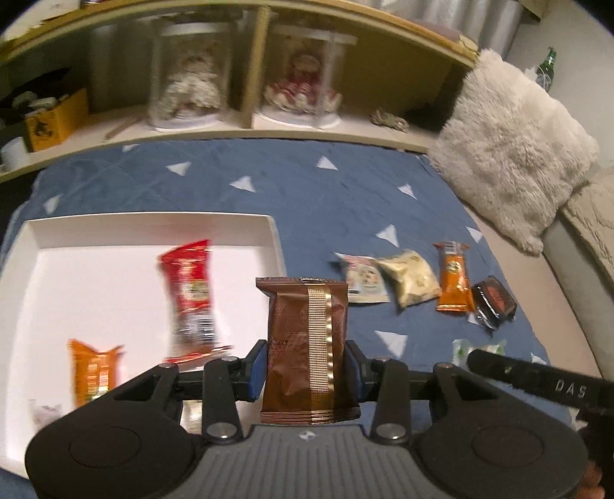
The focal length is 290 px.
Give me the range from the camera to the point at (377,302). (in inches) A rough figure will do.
~13 in
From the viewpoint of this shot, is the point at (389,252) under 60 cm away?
yep
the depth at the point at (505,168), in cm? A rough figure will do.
~43 cm
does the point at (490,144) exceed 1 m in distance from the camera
nope
